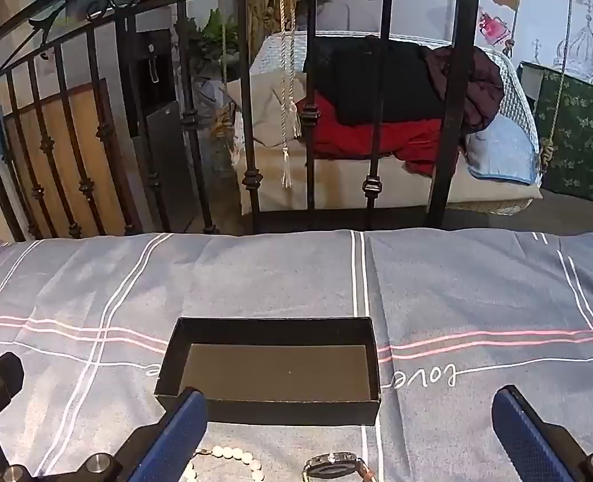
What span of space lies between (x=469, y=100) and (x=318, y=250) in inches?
39.60

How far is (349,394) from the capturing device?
302 millimetres

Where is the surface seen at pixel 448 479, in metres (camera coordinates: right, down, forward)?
(0.117, 0.189, 0.213)

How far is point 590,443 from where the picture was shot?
19.8 cm

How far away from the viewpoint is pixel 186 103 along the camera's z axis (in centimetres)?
59.6

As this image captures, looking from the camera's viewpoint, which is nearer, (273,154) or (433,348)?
(433,348)

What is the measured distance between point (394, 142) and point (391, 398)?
96.0 centimetres

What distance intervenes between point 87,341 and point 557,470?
1.475 feet

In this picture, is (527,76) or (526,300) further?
(527,76)

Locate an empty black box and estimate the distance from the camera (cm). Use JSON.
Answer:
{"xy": [271, 373], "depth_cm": 32.8}

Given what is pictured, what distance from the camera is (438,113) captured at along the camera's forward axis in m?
1.10

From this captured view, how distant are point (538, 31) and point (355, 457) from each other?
2534 mm

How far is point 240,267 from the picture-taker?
1.490 feet

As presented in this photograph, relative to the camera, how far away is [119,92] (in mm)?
999

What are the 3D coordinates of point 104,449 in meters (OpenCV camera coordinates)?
(-0.191, 0.185, 0.254)

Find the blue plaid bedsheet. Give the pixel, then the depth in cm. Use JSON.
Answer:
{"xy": [520, 330], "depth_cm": 32.5}

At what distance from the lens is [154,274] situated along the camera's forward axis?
45.5 cm

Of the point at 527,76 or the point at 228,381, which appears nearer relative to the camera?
the point at 228,381

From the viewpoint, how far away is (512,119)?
1153 mm

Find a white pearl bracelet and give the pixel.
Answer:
(228, 475)

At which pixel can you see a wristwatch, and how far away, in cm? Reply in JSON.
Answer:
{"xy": [339, 470], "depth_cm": 22.9}
